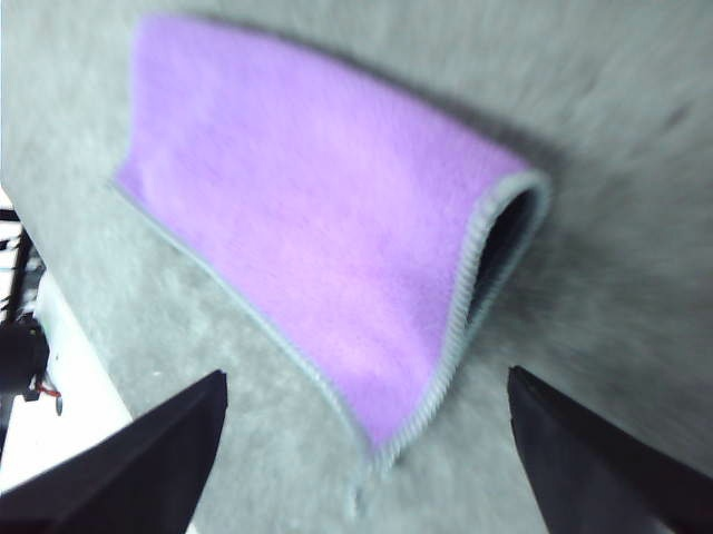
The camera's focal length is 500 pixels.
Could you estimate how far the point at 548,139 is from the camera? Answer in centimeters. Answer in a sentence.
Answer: Seen from the camera, the point at 548,139 lies at a depth of 14.1 cm.
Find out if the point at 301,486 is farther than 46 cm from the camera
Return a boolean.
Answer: false
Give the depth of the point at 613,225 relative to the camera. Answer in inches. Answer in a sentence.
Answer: Looking through the camera, the point at 613,225 is about 5.1 in away.
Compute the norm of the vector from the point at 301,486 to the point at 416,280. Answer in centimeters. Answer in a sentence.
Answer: The actual distance between the point at 301,486 and the point at 416,280 is close to 10.6 cm.
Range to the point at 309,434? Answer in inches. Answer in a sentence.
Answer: From the lens, the point at 309,434 is about 8.0 in away.
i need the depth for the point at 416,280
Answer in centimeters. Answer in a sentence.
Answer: From where the picture was taken, the point at 416,280 is about 15.8 cm away.
